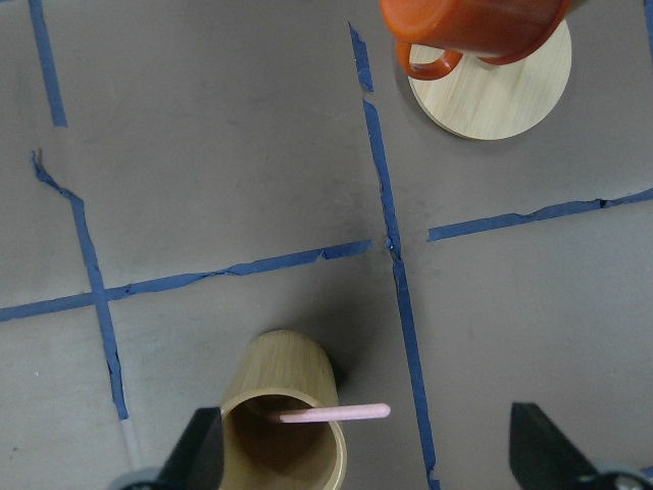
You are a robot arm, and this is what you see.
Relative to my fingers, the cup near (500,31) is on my right.
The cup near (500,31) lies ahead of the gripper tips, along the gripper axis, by 3.3 inches.
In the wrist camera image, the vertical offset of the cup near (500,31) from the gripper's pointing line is 6.1 inches up.
